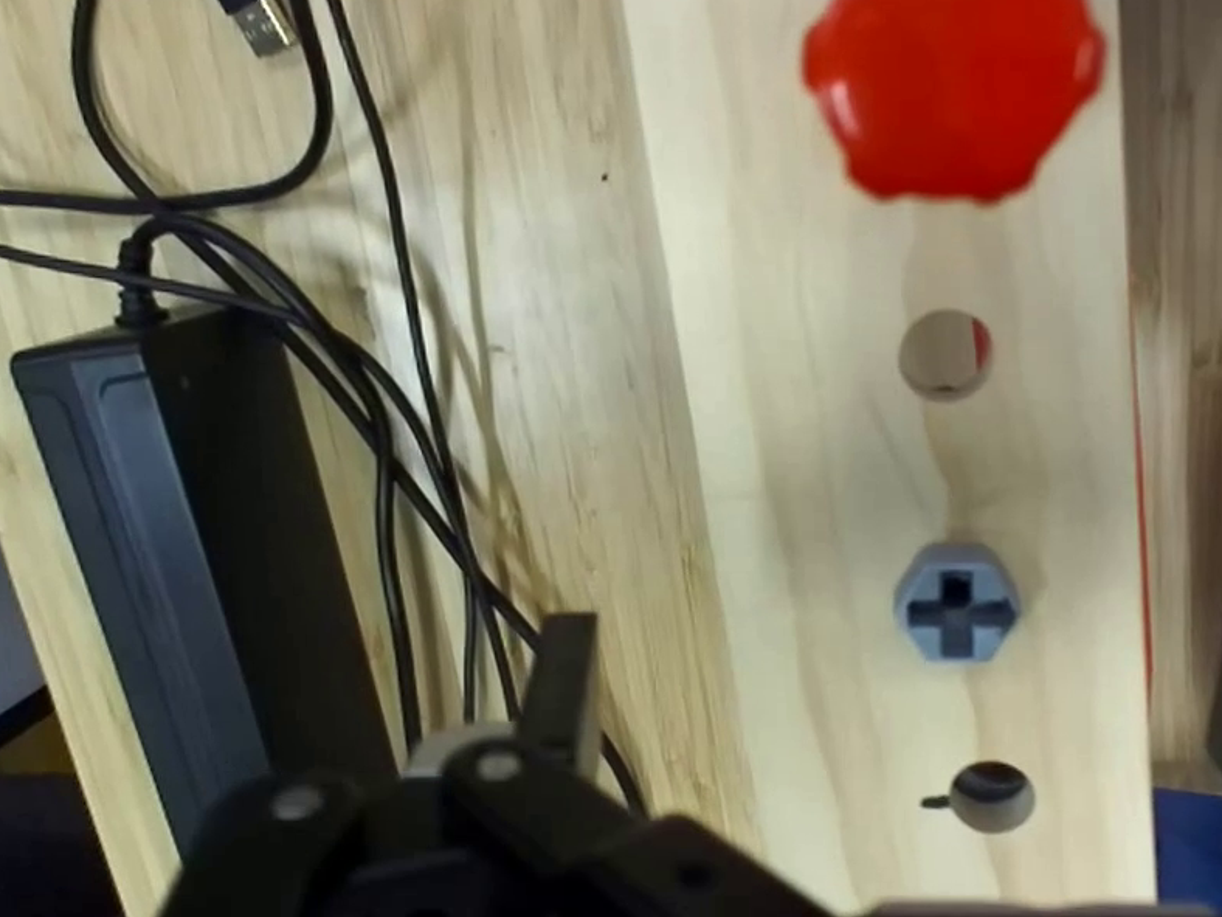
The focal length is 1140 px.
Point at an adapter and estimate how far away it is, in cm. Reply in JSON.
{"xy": [230, 557], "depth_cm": 29.8}
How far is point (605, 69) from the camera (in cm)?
28.9
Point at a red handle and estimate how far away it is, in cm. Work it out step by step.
Pixel: (956, 76)
Opposite edges: (804, 78), (1101, 78)
Size in the image = 1101 - 804 = 297 px
Real size ≈ 2.4 cm
Depth = focal length * real size / size in the image = 1140 * 2.4 / 297 = 9.2 cm
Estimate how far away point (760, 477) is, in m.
0.19
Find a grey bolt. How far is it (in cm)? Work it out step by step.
Pixel: (956, 604)
Opposite edges: (895, 603), (1019, 603)
Size in the image = 1019 - 895 = 124 px
Real size ≈ 1.9 cm
Depth = focal length * real size / size in the image = 1140 * 1.9 / 124 = 17.5 cm
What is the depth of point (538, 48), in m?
0.29
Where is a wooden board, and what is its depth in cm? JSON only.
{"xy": [811, 472], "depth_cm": 18.6}
